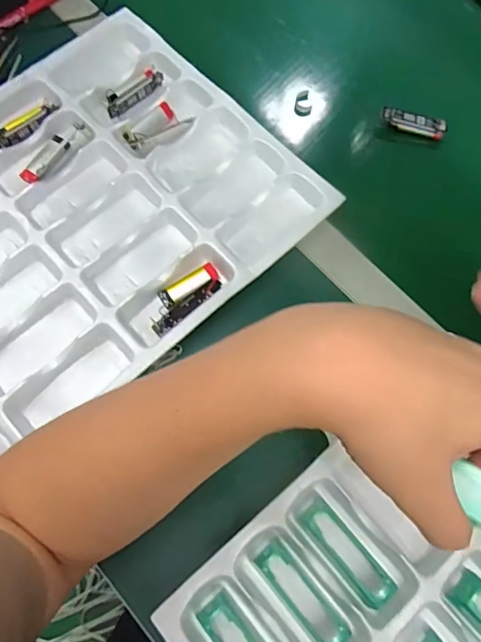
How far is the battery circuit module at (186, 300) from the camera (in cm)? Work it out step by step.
Edges: (151, 327), (217, 271)
True span ≈ 7.5 cm
Apparent span = √((217 − 151)² + (327 − 271)²) = 87 px
Focal length ≈ 480 px
Distance from the camera = focal length × true span ÷ apparent span = 480 × 7.5 ÷ 87 = 41.4 cm
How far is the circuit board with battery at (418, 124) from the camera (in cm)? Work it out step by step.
Edges: (382, 116), (446, 132)
True span ≈ 6.8 cm
Apparent span = √((446 − 382)² + (132 − 116)²) = 66 px
Distance from the camera = focal length × true span ÷ apparent span = 480 × 6.8 ÷ 66 = 49.5 cm
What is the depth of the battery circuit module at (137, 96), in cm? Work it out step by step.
Edges: (107, 110), (162, 73)
True span ≈ 6.6 cm
Apparent span = √((162 − 107)² + (110 − 73)²) = 66 px
Distance from the camera = focal length × true span ÷ apparent span = 480 × 6.6 ÷ 66 = 48.0 cm
